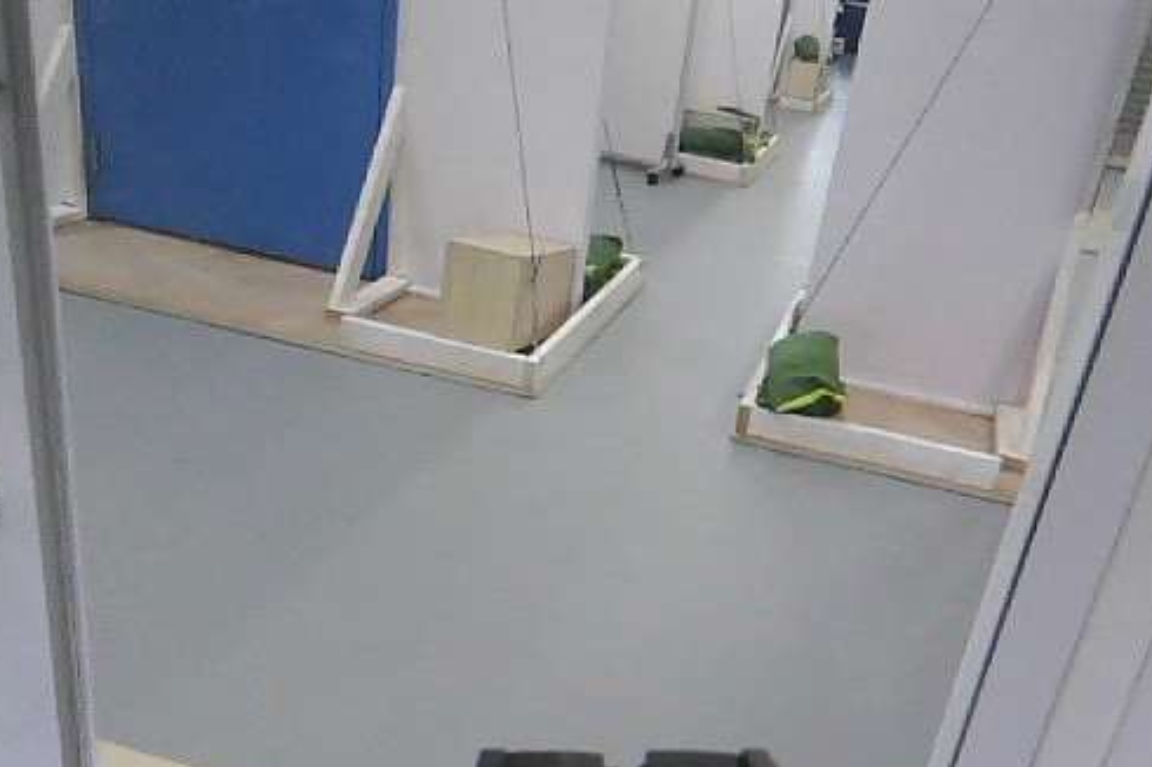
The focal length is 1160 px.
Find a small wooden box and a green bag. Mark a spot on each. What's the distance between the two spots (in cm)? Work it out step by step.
Small wooden box: pixel (499, 299), depth ≈ 297.1 cm
Green bag: pixel (802, 387), depth ≈ 282.2 cm
Difference across the image ≈ 78.8 cm
Depth difference = 297.1 − 282.2 = 14.9 cm
Straight-line distance = √(difference across the image² + depth difference²) = √(78.8² + 14.9²) = 80.2 cm
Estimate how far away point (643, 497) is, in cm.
251.8
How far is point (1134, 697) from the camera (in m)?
0.522
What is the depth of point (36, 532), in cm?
65.3
